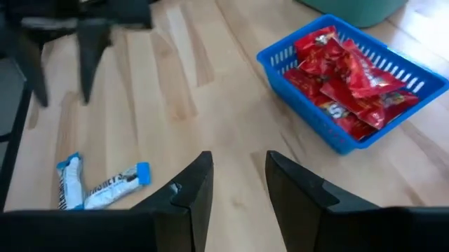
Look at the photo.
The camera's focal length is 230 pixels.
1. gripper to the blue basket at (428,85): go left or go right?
right
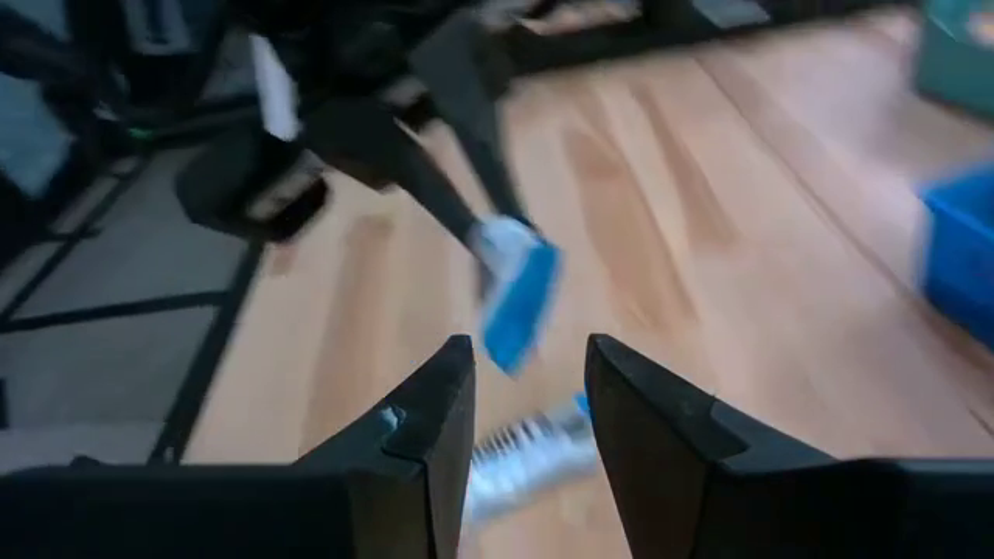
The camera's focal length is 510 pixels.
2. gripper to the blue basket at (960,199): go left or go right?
right
